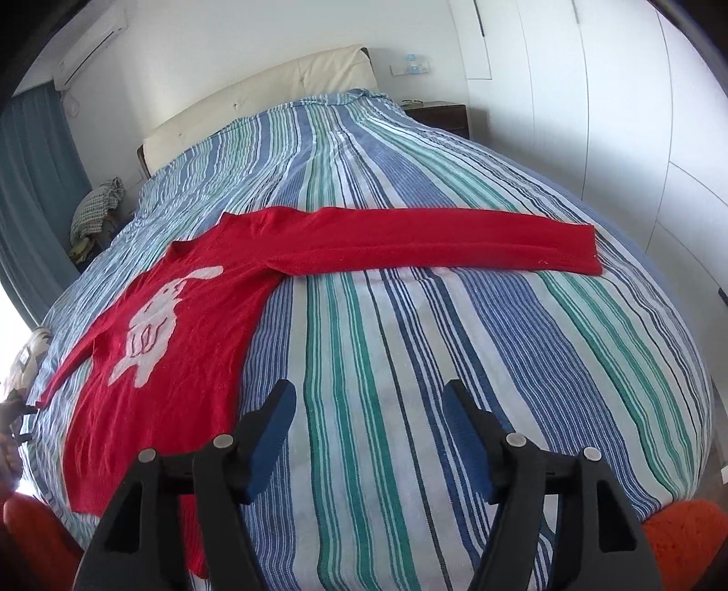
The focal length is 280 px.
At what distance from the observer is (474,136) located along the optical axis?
61.74 inches

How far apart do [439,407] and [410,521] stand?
0.236 ft

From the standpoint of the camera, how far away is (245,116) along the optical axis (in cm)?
120.3

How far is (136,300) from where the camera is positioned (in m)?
0.350

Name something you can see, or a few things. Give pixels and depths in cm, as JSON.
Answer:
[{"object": "striped bed", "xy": [455, 318], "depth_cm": 20.0}, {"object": "red sweater", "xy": [190, 318], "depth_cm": 26.9}]

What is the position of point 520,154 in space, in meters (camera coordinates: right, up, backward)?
(0.818, 0.861, -1.171)

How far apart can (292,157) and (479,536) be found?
94.8cm

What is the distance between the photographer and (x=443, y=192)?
0.326m

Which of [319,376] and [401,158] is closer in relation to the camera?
[319,376]

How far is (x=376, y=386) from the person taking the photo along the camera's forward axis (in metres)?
0.179

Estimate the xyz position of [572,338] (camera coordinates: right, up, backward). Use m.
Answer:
(0.143, -0.017, -0.159)

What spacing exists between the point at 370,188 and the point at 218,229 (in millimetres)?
261

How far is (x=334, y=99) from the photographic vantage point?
3.869ft

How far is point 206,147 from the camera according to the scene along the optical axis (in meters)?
1.193

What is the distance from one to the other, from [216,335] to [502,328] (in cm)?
24.5

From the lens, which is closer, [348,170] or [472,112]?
[348,170]

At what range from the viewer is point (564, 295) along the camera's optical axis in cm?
18.3
